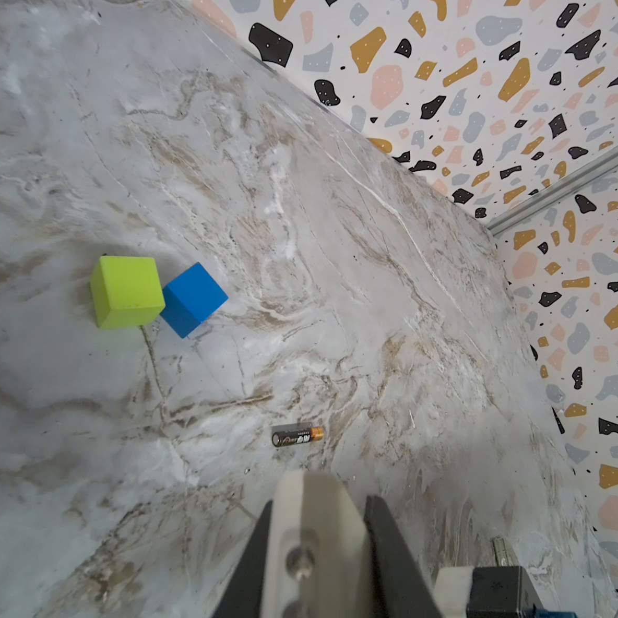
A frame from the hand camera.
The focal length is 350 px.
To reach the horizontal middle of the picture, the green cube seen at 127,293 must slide right.
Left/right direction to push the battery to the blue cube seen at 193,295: left.
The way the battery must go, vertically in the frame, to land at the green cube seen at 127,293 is up.
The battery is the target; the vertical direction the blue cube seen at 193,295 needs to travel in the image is down.
